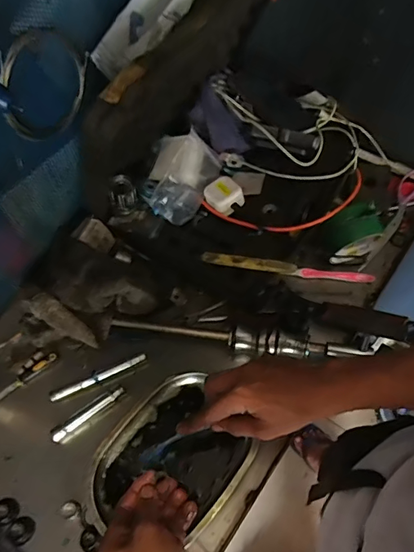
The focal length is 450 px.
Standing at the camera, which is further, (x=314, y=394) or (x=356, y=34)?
(x=356, y=34)

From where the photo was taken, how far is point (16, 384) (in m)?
0.59

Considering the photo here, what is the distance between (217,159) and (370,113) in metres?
0.26

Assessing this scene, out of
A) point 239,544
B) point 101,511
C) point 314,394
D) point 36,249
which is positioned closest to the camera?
point 314,394

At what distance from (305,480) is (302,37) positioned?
43.87 inches

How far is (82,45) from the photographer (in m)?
0.54

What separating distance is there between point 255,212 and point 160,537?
1.380 ft

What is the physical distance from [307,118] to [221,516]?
0.60 m

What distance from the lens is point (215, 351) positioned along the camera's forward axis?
0.61 meters

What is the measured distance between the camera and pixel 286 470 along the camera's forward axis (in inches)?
49.73

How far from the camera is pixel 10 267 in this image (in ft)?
2.07

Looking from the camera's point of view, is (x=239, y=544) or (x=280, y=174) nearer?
(x=280, y=174)

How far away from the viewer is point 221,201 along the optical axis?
62.7cm

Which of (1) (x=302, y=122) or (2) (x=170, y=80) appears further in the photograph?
(1) (x=302, y=122)

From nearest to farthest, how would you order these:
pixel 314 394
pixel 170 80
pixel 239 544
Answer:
pixel 314 394 < pixel 170 80 < pixel 239 544

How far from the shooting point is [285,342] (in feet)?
1.85

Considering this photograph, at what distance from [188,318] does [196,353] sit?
52 mm

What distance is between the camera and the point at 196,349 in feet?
2.01

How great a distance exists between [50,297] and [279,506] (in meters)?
0.98

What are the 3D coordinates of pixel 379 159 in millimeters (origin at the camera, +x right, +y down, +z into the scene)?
(289, -194, 742)

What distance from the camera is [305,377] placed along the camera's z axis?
0.44 meters

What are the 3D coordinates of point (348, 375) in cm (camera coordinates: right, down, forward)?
(14.1, 10.0, 43.0)

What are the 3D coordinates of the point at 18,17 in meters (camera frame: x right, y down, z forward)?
(-0.184, -0.252, 0.465)
